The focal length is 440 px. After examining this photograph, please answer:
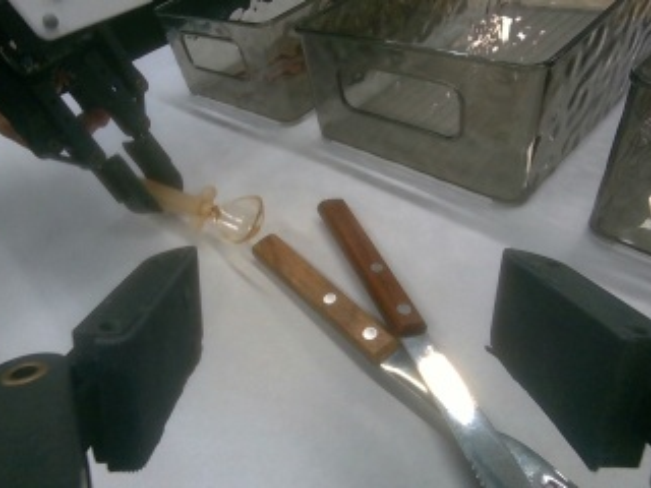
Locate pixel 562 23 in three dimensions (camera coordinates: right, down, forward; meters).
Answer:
(0.196, -0.183, 0.372)

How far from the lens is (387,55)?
229 mm

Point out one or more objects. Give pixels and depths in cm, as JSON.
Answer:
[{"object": "spoon", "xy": [214, 214], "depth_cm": 26.5}]

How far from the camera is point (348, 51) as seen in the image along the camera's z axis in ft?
0.807

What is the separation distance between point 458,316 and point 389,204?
0.273 feet

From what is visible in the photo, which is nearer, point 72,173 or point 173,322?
point 173,322

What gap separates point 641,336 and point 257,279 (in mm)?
183

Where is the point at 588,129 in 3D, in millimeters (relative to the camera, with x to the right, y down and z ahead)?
(151, -66, 260)

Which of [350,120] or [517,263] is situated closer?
[517,263]

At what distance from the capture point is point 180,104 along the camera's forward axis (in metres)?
0.402

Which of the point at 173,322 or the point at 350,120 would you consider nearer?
the point at 173,322

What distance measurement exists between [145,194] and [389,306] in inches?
6.38

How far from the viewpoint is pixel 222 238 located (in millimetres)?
259

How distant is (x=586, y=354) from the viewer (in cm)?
7.6

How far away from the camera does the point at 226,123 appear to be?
0.360m

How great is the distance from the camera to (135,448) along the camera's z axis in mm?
67

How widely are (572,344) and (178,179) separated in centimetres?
24.9

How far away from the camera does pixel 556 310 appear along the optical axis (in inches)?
3.24
